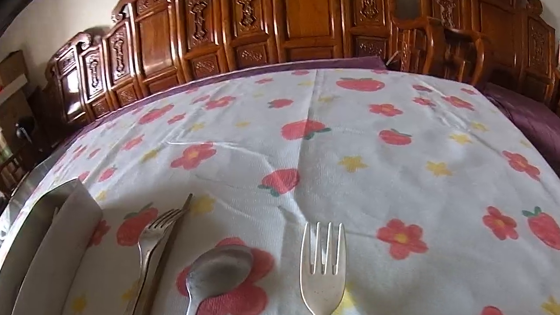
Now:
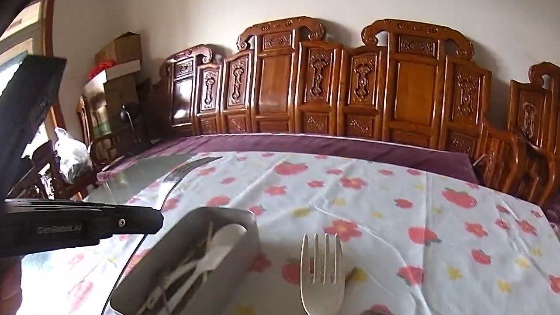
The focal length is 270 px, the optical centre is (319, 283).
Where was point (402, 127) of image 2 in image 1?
[300, 44]
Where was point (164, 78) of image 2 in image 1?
[51, 80]
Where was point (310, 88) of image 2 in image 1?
[192, 34]
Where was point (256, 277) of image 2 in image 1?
[93, 252]
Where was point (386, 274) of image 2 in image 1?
[243, 192]
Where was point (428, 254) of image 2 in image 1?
[309, 149]
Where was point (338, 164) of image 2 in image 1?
[208, 90]
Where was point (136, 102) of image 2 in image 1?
[29, 114]
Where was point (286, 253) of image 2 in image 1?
[126, 209]
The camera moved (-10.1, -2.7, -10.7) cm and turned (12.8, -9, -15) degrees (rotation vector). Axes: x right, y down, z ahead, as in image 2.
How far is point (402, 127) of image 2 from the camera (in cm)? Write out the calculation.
In image 1: (300, 44)
Lens distortion: too large to triangulate
Depth by eye ≈ 104.2 cm
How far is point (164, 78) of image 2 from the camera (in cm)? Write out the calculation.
In image 1: (51, 80)
Lens distortion: too large to triangulate
Depth by eye ≈ 123.4 cm
